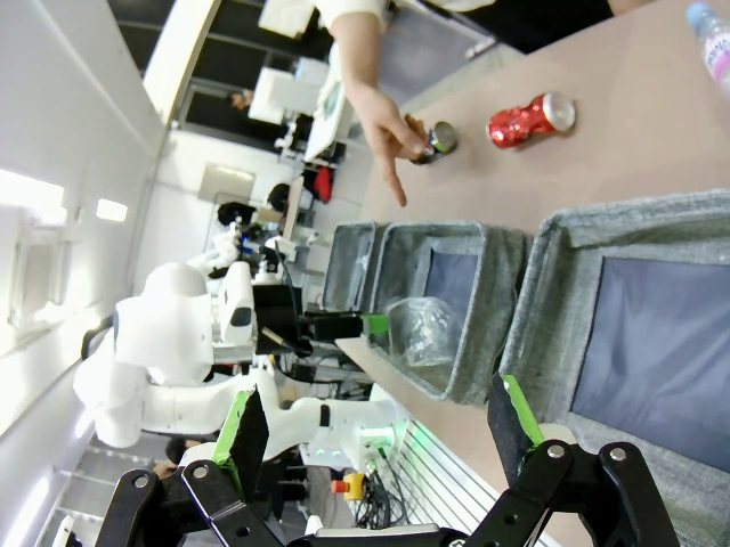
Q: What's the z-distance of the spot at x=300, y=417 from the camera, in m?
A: 0.924
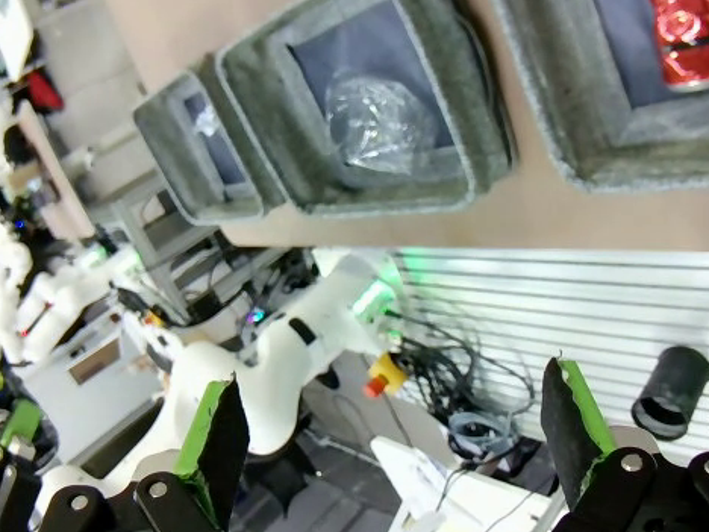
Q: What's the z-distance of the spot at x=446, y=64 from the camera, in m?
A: 0.416
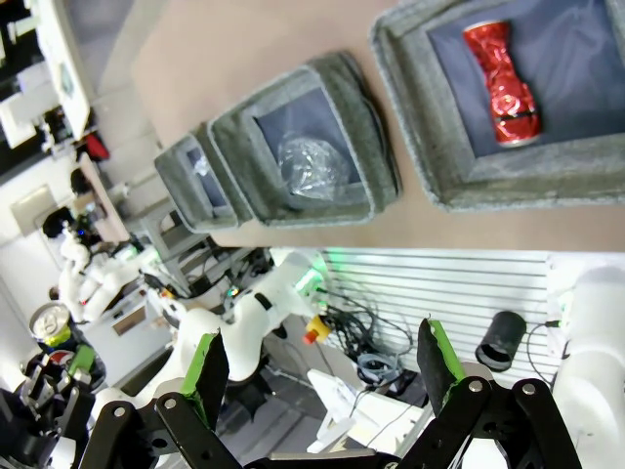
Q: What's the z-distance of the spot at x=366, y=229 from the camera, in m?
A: 0.592
